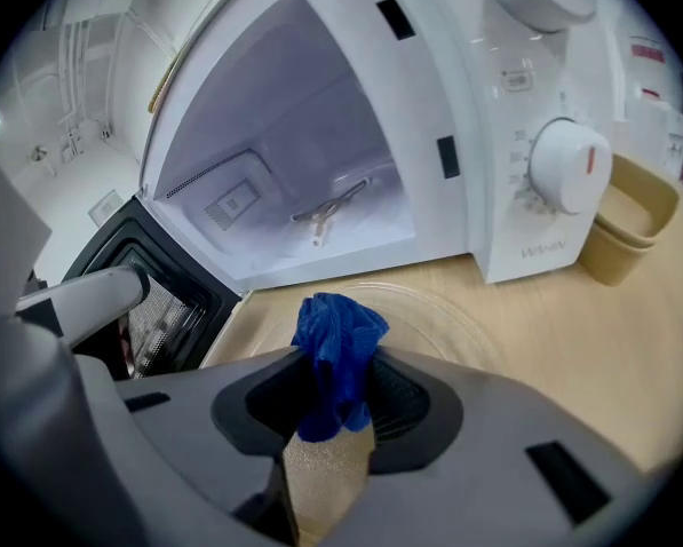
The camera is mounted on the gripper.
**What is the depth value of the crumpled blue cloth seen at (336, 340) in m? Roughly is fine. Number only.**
0.10

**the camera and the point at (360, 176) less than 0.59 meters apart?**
Yes.

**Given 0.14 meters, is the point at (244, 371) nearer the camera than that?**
Yes.

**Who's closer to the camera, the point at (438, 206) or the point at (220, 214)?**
point at (438, 206)

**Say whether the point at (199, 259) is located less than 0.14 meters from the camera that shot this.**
No.

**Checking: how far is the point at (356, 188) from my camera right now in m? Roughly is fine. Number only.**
0.29

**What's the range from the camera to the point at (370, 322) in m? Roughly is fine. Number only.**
0.10

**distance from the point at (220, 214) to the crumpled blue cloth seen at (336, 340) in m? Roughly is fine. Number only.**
0.33

